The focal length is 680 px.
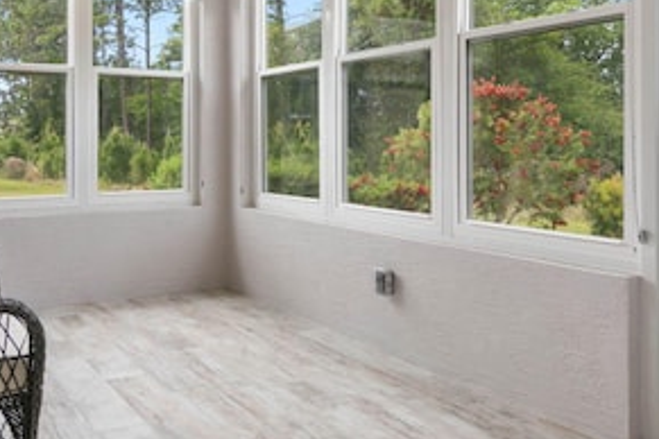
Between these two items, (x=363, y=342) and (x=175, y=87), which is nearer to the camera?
(x=363, y=342)

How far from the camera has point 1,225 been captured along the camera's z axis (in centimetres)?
394

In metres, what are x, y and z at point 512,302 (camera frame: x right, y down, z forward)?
(0.73, 0.33, 3.07)

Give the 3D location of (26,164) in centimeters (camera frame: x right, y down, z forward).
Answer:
(-197, -35, 410)

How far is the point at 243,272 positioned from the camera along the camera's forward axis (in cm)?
481

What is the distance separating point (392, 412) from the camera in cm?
292

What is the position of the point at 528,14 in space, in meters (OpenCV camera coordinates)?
(0.84, -0.90, 3.06)

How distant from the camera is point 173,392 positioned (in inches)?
117

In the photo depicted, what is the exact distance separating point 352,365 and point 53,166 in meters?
2.30

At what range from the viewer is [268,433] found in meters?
2.63

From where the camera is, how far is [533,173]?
312 cm

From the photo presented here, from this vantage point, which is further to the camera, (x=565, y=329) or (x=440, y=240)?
(x=440, y=240)

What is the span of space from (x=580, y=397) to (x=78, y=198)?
3084 millimetres

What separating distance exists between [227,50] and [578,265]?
2908mm

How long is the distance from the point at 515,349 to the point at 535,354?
0.09m

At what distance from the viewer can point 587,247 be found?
116 inches

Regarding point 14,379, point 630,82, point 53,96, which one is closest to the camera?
point 14,379

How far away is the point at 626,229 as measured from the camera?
2.82 metres

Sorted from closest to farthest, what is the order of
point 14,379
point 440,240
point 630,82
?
point 14,379 → point 630,82 → point 440,240

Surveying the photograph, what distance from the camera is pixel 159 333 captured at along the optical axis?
12.4 ft

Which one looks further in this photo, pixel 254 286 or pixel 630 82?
pixel 254 286

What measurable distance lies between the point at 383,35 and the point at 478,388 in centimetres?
185

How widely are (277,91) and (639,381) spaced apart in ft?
9.09
